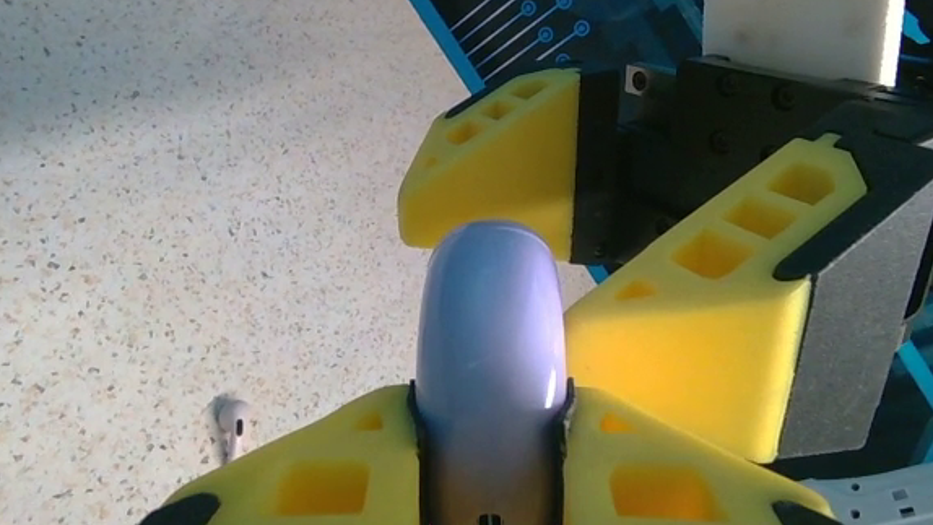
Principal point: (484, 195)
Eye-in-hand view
camera frame is x right, y down, z forward. where is the pale earbud, in centimeters? -12.5, 11.0, 30.6
